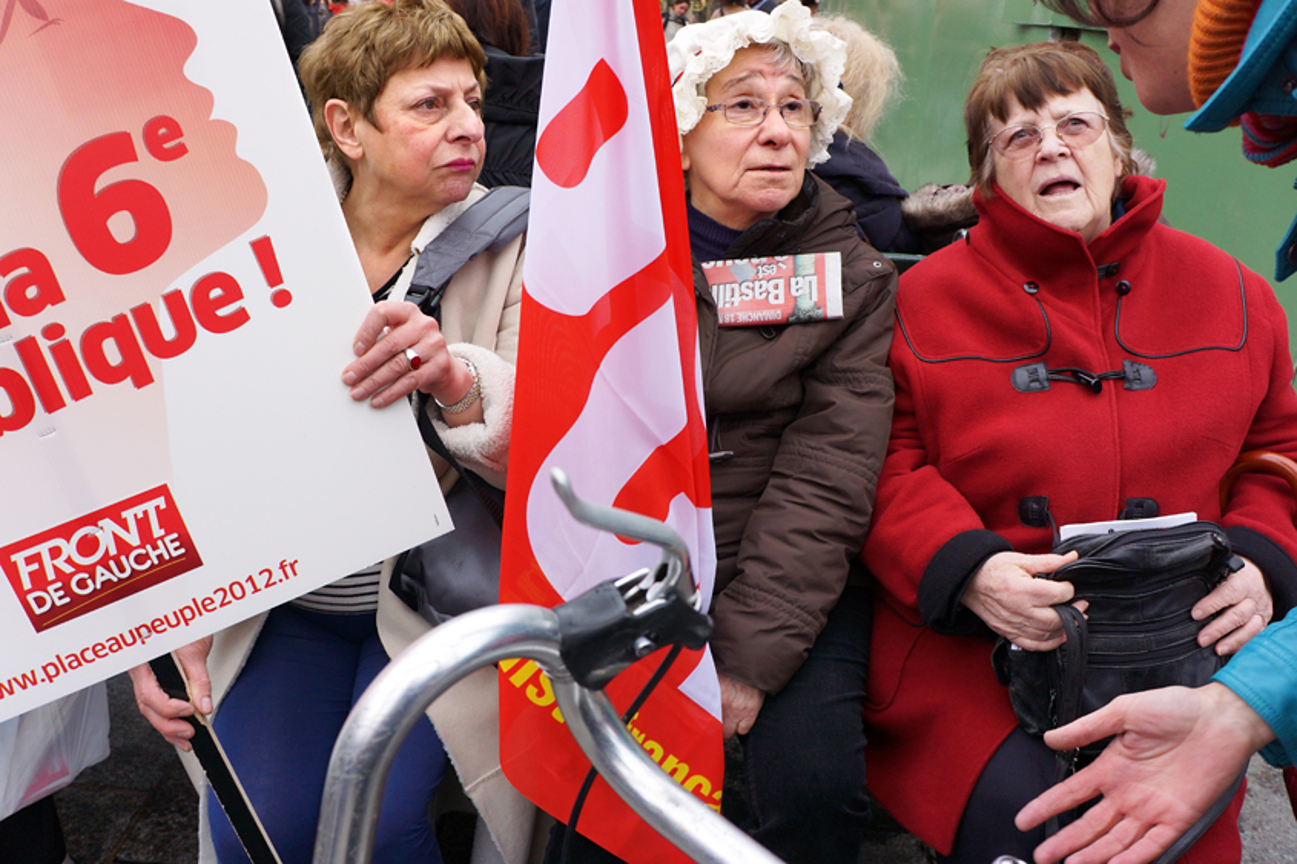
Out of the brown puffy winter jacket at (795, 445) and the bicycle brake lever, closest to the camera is the bicycle brake lever.
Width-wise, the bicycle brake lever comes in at 0.3 feet.
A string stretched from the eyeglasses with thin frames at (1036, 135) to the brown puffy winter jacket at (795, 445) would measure 1.5 feet.
